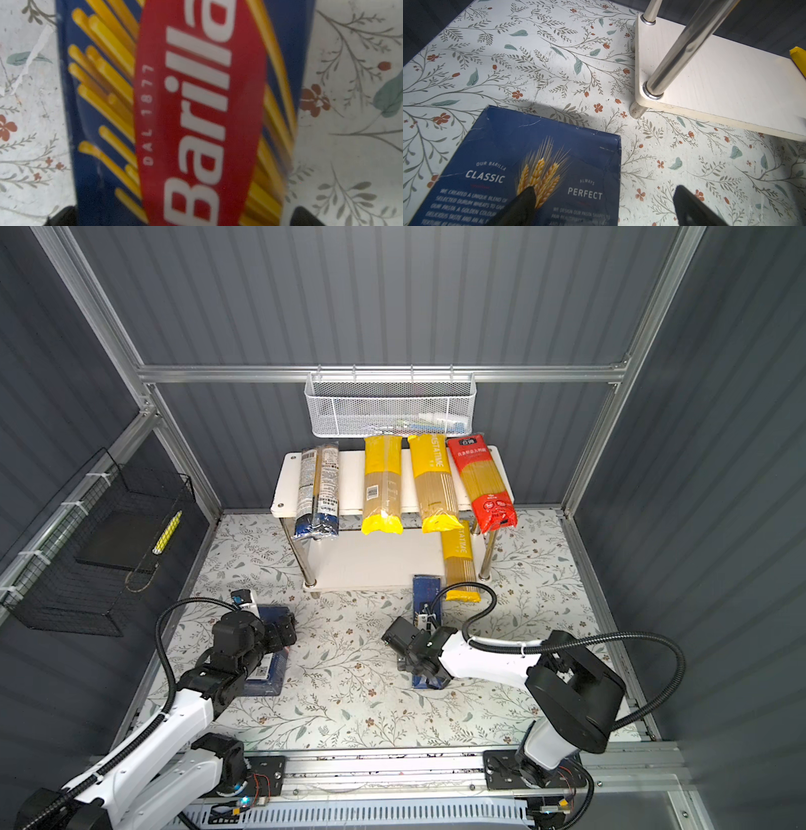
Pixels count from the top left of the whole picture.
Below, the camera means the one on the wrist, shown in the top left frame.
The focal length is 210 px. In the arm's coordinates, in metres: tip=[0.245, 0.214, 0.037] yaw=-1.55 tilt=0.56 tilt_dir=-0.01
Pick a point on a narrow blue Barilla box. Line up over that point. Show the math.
Narrow blue Barilla box: pixel (189, 76)
Where the gripper would land: (183, 218)
Gap right in the picture ~ 0.000 m
Gap up in the picture ~ 0.051 m
Picture right, in the arm's axes = (cos(yaw), sin(yaw)) = (cos(-1.55), sin(-1.55)) = (0.021, -1.000)
Picture up, in the arm's axes = (-sin(yaw), cos(yaw)) = (1.000, 0.021)
Move = gap right * picture right + gap up * picture up = 0.000 * (0.021, -1.000) + 0.051 * (1.000, 0.021) = (0.051, 0.001) m
Target = tip + move = (0.245, 0.214) + (0.051, 0.001) = (0.296, 0.215) m
Length of the move = sqrt(0.051**2 + 0.001**2) = 0.051 m
Lined up before moving (within 0.02 m)? 0.051 >= 0.02, so no
